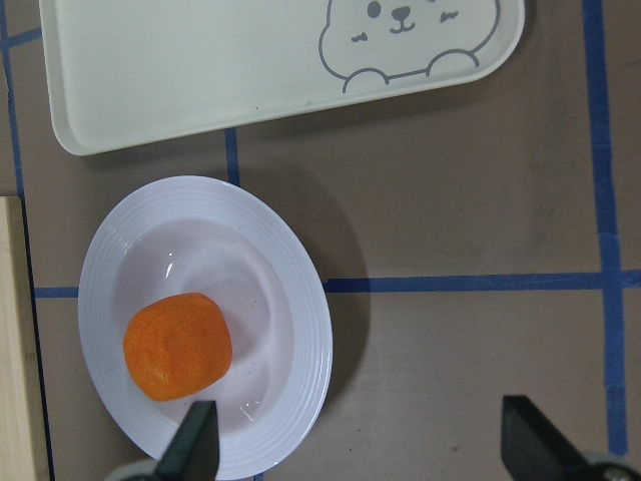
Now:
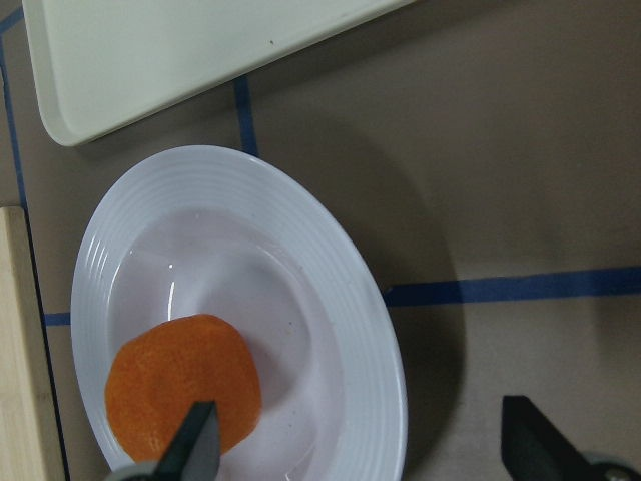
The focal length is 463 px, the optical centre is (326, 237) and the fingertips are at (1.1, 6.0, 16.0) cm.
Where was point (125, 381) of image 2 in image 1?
[144, 335]
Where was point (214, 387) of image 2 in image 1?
[207, 341]
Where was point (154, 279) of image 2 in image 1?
[153, 265]
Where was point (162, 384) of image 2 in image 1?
[172, 337]
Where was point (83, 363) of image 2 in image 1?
[87, 326]
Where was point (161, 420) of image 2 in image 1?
[171, 360]
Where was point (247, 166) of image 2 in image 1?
[236, 195]
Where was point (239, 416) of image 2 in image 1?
[221, 361]
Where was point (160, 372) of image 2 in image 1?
[171, 329]
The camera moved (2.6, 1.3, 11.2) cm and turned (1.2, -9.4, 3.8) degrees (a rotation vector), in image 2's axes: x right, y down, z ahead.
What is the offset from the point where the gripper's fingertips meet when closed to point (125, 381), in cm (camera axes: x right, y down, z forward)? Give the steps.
Match in image 1: (144, 335)
Lens distortion: small
Without the rotation = (144, 335) rotated by (-1.2, 9.4, -3.8) degrees = (233, 349)
Disparity in x = 233 - 125 = 108 px
Pixels from centre = 233 - 326 = -93 px
Depth = (focal length * move right - pixels from centre * move ahead) / disparity = (463 * 2.6 - (-93) * 11.2) / 108 = (1203.8 - (-1041.6)) / 108 = 2245.4 / 108 = 20.8 cm
Right of the camera = (x - centre x) * depth / focal length = (125 - 326) * 20.8 / 463 = -9.0 cm
Down from the camera = (y - centre y) * depth / focal length = (381 - 237) * 20.8 / 463 = 6.5 cm
From the fingertips = (right, down, depth) - fingertips = (-9.0, 6.5, 20.8) - (1.1, 6.0, 16.0) = (-10.1, 0.5, 4.8) cm
Between the fingers? no
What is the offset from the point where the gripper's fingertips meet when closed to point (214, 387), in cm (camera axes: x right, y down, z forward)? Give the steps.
Match in image 1: (207, 341)
Lens distortion: small
Without the rotation = (207, 341) rotated by (-1.2, 9.4, -3.8) degrees = (292, 353)
Disparity in x = 292 - 214 = 78 px
Pixels from centre = 292 - 326 = -34 px
Depth = (focal length * move right - pixels from centre * move ahead) / disparity = (463 * 2.6 - (-34) * 11.2) / 78 = (1203.8 - (-380.8)) / 78 = 1584.6 / 78 = 20.3 cm
Right of the camera = (x - centre x) * depth / focal length = (214 - 326) * 20.3 / 463 = -4.9 cm
Down from the camera = (y - centre y) * depth / focal length = (387 - 237) * 20.3 / 463 = 6.6 cm
From the fingertips = (right, down, depth) - fingertips = (-4.9, 6.6, 20.3) - (1.1, 6.0, 16.0) = (-6.0, 0.6, 4.3) cm
Between the fingers? no
